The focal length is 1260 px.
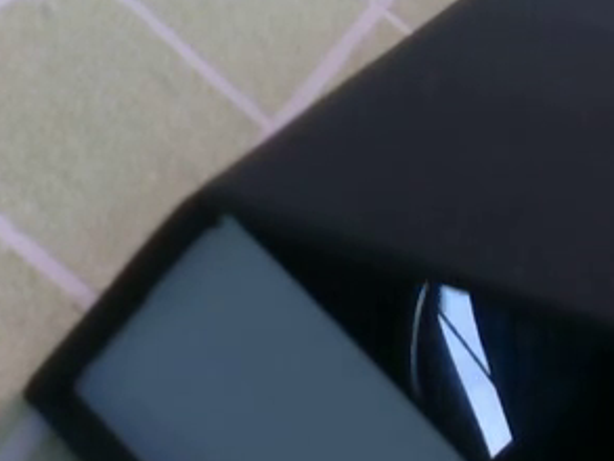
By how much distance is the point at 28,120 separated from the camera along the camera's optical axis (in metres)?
0.154

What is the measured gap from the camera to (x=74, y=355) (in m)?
0.126

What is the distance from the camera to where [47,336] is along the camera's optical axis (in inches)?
5.41

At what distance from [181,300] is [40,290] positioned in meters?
0.028

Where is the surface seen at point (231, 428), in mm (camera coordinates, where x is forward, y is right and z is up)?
(121, -7, -19)

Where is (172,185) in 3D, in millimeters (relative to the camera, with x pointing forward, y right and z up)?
(162, -17, 6)

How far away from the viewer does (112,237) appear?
0.151m

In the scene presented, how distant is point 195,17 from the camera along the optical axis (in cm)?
18.5

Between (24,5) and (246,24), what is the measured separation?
3.8 centimetres

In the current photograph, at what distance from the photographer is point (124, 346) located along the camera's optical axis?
4.83 inches

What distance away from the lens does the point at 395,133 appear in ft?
0.408

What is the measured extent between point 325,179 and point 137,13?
2.80 inches

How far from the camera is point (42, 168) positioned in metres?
0.151

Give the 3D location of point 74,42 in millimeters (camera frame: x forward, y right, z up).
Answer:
(166, -31, 25)

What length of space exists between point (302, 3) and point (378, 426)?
103 mm

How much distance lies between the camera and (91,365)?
4.92 inches
